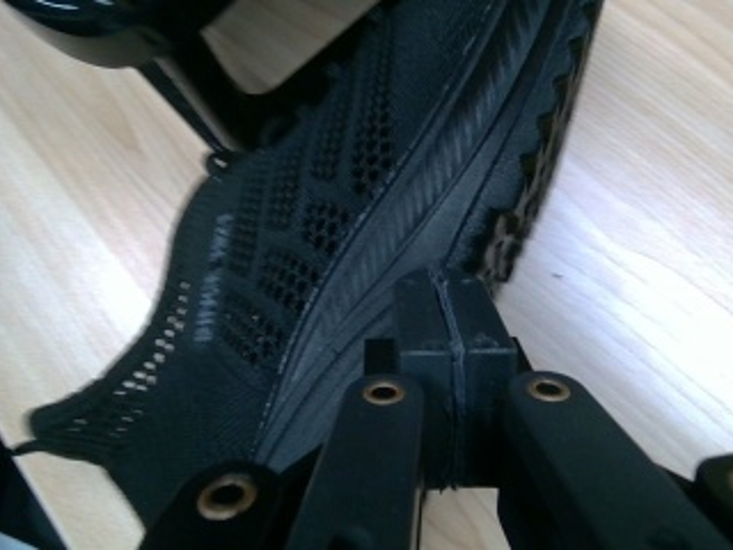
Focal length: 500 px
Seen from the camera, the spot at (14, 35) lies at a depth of 11 inches.
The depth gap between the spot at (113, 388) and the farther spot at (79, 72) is 2 inches.
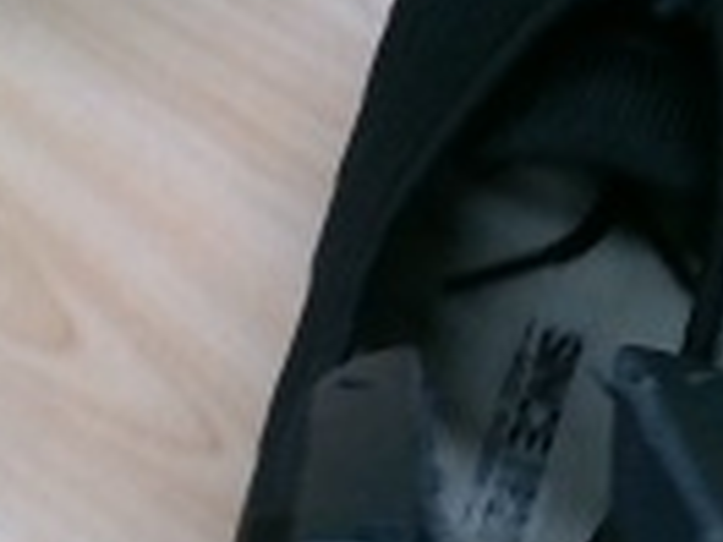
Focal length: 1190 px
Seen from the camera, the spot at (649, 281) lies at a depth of 9 inches.
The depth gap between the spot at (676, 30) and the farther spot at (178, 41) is 3 inches.
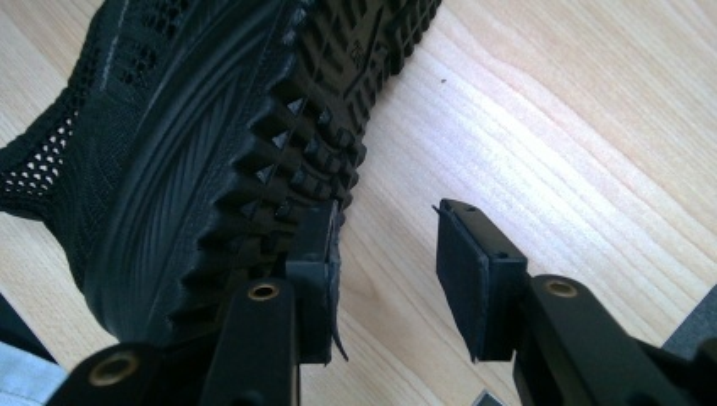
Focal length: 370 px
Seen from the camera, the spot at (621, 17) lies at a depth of 7 inches.
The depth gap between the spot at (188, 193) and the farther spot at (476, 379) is 3 inches.
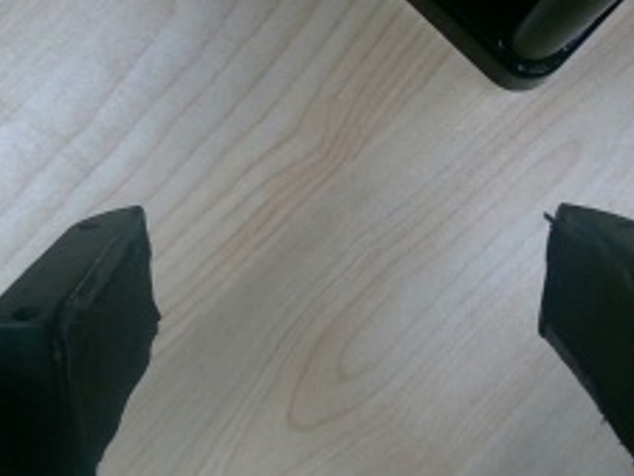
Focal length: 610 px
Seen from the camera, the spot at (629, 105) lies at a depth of 8 inches.
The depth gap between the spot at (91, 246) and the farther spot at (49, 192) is 4 inches.
